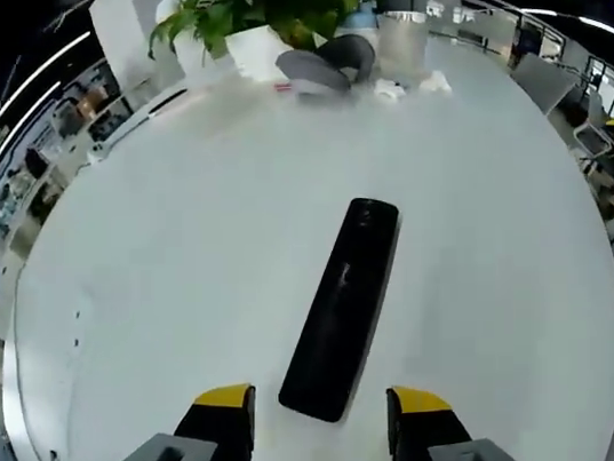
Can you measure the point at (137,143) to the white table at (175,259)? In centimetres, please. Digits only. 38.3
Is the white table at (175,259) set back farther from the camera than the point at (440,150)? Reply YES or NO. NO
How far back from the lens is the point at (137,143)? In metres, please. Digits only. 0.400
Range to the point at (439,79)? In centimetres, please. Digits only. 31.4
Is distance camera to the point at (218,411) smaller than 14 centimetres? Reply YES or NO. YES
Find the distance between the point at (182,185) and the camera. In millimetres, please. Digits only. 259
